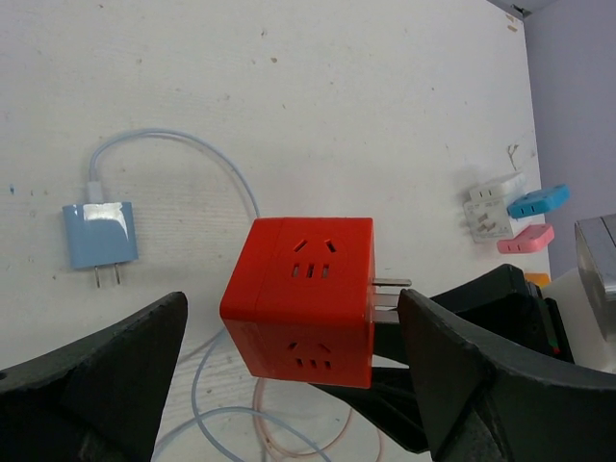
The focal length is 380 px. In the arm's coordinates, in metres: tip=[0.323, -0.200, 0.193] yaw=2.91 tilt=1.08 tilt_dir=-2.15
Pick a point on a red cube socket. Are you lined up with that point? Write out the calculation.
Red cube socket: at (298, 302)
Spot straight below the gripper: (293, 295)
Offset right in the picture: about 0.000 m
Offset up in the picture: about -0.003 m
Picture right, in the arm's axes = (cos(yaw), sin(yaw)) = (cos(2.91), sin(2.91)) = (-0.973, 0.230)
Picture up, in the arm's axes = (-sin(yaw), cos(yaw)) = (-0.230, -0.973)
Move = offset right * picture right + offset up * picture up = 0.000 * (-0.973, 0.230) + (-0.003) * (-0.230, -0.973) = (0.001, 0.003) m
Target = tip + move = (0.323, -0.200) + (0.001, 0.003) = (0.324, -0.197) m
Length of the move = sqrt(0.001^2 + 0.003^2) = 0.003 m
Lined up (within 0.02 m)? 0.003 < 0.02, so yes
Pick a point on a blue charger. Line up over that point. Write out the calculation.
Blue charger: at (537, 202)
Spot straight below the gripper: (293, 295)
Offset right in the picture: about 0.380 m
Offset up in the picture: about 0.101 m
Picture right, in the arm's axes = (cos(yaw), sin(yaw)) = (cos(2.91), sin(2.91)) = (-0.973, 0.230)
Picture up, in the arm's axes = (-sin(yaw), cos(yaw)) = (-0.230, -0.973)
Move = offset right * picture right + offset up * picture up = 0.380 * (-0.973, 0.230) + 0.101 * (-0.230, -0.973) = (-0.393, -0.011) m
Target = tip + move = (0.323, -0.200) + (-0.393, -0.011) = (-0.070, -0.211) m
Length of the move = sqrt((-0.393)^2 + (-0.011)^2) = 0.393 m
Lined up before the move (within 0.02 m)? 0.393 >= 0.02, so no
